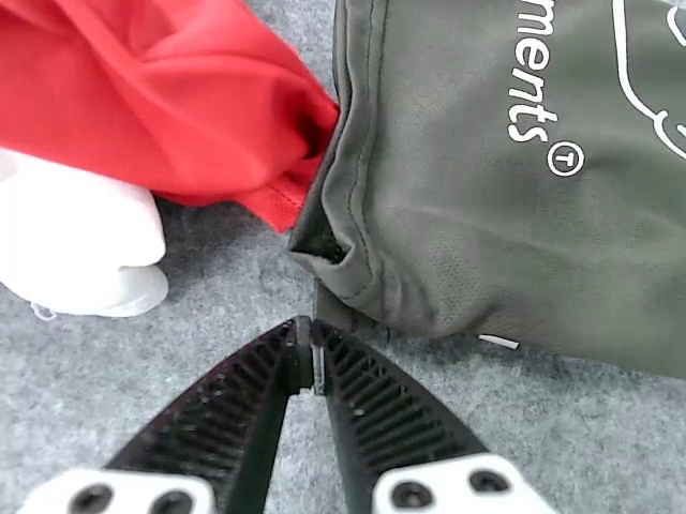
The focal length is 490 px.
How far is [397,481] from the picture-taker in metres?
0.07

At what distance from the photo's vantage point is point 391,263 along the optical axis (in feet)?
0.47

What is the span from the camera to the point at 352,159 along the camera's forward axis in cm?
15.2

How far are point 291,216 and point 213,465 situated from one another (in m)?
0.10

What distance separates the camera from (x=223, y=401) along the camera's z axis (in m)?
0.10

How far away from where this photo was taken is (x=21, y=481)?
5.92 inches

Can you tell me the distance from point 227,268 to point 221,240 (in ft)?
0.03

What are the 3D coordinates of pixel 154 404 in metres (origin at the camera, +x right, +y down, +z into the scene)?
(-0.057, 0.050, 0.158)

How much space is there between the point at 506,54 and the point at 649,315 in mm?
96

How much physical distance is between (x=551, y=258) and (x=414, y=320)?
0.04 metres

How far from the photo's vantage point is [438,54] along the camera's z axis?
169 millimetres

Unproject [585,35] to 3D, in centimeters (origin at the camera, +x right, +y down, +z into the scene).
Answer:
(9.0, -7.6, 17.2)

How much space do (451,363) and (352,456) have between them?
3.67 inches

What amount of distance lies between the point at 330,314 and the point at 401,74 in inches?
3.34

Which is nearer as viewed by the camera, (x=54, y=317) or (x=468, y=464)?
(x=468, y=464)

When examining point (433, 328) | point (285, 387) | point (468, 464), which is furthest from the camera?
point (433, 328)

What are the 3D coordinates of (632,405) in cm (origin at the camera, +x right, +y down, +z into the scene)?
(10.5, 5.4, 17.1)

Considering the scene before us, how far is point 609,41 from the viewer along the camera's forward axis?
6.78 inches

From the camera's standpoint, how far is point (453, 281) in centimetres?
14.3

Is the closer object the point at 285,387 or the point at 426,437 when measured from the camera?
the point at 426,437

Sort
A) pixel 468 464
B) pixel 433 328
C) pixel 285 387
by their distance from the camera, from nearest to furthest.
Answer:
pixel 468 464 → pixel 285 387 → pixel 433 328

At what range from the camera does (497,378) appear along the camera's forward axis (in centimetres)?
17.0

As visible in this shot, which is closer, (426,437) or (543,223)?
(426,437)
